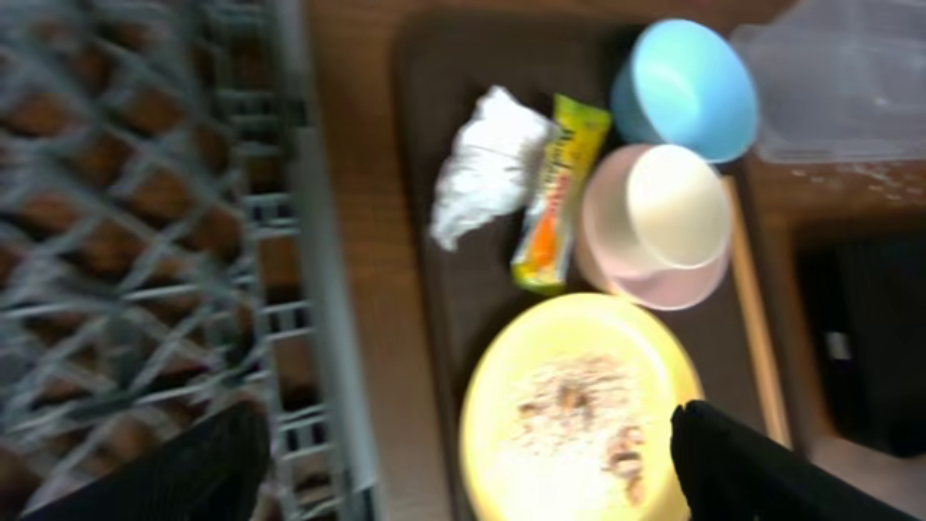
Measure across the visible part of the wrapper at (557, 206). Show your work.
Actual span ≈ 13.6 cm
Edge pixels: (536, 291), (584, 104)
Span in pixels = √((584 - 536)² + (291 - 104)²) = 193 px
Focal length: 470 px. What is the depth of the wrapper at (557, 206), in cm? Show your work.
Distance from the camera = focal length × actual span / span in pixels = 470 × 13.6 / 193 = 33.1 cm
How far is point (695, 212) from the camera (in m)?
0.298
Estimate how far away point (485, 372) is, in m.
0.308
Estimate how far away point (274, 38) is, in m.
0.300
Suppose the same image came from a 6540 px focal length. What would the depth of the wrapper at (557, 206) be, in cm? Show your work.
Distance from the camera = focal length × actual span / span in pixels = 6540 × 13.6 / 193 = 460.8 cm
